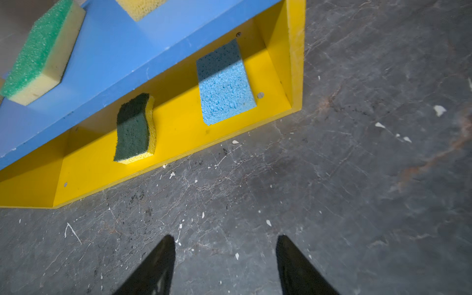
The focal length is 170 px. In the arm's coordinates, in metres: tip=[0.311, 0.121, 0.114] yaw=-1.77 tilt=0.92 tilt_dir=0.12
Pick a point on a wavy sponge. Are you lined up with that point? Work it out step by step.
Wavy sponge: pixel (135, 123)
Going straight down, the gripper lands at: (264, 232)
Error right in the picture: about -0.197 m
Error up in the picture: about 0.150 m
Picture right, in the arm's axes = (cos(yaw), sin(yaw)) = (cos(-1.77), sin(-1.77)) = (-0.198, -0.980)
Picture up, in the arm's axes = (-sin(yaw), cos(yaw)) = (0.980, -0.198)
Move = error right * picture right + error up * picture up = -0.197 * (-0.198, -0.980) + 0.150 * (0.980, -0.198) = (0.186, 0.163) m
New position = tip + move = (0.311, 0.121) + (0.186, 0.163) = (0.497, 0.284) m
Length of the move = sqrt(0.186^2 + 0.163^2) = 0.247 m
Lined up (within 0.02 m)? 0.247 >= 0.02, so no
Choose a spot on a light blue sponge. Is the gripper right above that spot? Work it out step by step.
Light blue sponge: pixel (227, 97)
Going straight down, the gripper lands at: (264, 232)
Error right in the picture: about -0.034 m
Error up in the picture: about 0.159 m
Picture right, in the arm's axes = (cos(yaw), sin(yaw)) = (cos(-1.77), sin(-1.77)) = (-0.198, -0.980)
Picture up, in the arm's axes = (-sin(yaw), cos(yaw)) = (0.980, -0.198)
Move = error right * picture right + error up * picture up = -0.034 * (-0.198, -0.980) + 0.159 * (0.980, -0.198) = (0.163, 0.002) m
New position = tip + move = (0.311, 0.121) + (0.163, 0.002) = (0.474, 0.123) m
Length of the move = sqrt(0.163^2 + 0.002^2) = 0.163 m
Lined up (within 0.02 m)? 0.163 >= 0.02, so no
